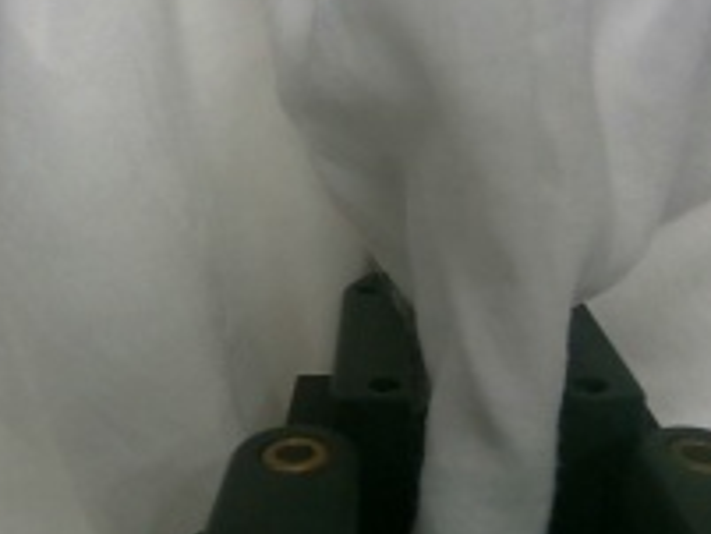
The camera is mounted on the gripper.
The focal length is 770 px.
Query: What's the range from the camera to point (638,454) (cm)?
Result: 6.9
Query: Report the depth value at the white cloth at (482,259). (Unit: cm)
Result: 8.0
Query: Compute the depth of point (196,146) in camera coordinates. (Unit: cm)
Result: 11.6
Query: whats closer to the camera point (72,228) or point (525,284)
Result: point (525,284)
